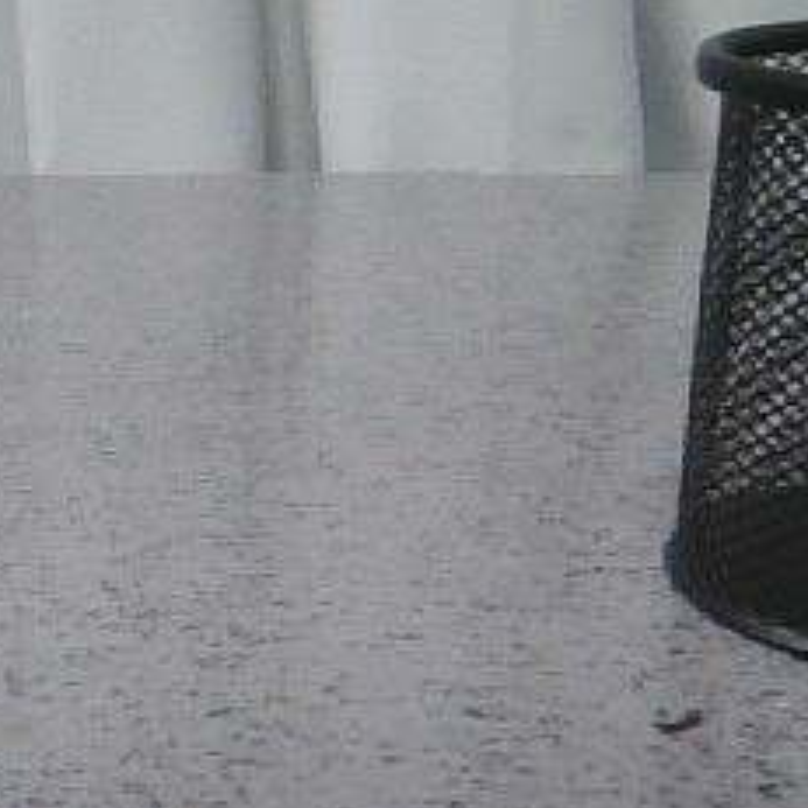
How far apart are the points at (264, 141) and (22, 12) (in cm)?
10.5
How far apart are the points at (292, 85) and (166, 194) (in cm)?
8.3
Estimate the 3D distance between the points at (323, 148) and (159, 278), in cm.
9.6
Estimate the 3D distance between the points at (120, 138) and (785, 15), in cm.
27.0
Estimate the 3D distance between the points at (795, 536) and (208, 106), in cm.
43.0
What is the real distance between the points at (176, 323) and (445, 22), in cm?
15.7
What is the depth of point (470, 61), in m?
0.66
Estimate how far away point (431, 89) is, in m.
0.66
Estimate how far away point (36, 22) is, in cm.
65.7
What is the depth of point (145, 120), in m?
0.67
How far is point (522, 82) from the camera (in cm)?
65.4
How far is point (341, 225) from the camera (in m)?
0.69
